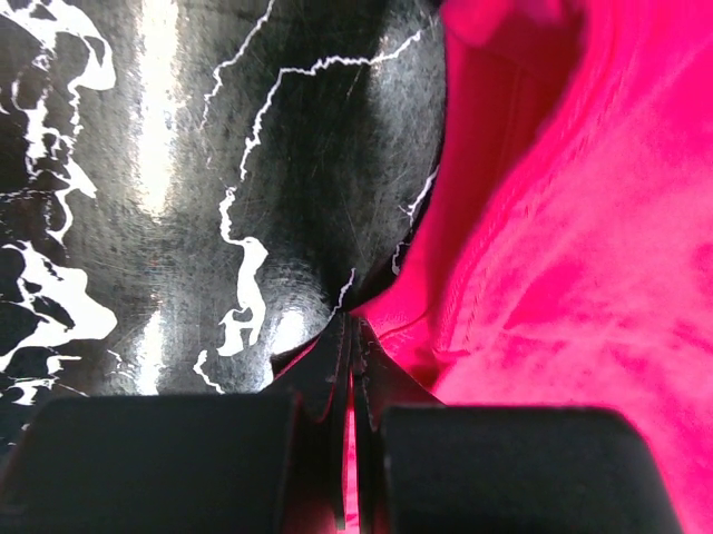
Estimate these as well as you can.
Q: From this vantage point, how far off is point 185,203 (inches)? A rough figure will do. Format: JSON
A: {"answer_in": 5}
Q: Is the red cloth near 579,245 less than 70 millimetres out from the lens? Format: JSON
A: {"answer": false}
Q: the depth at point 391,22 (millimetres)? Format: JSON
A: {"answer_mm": 95}
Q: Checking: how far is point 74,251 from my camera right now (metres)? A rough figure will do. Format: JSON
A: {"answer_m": 0.12}
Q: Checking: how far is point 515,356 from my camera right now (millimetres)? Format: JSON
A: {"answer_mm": 155}
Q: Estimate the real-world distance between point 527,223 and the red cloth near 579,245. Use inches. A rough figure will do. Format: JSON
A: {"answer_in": 1}
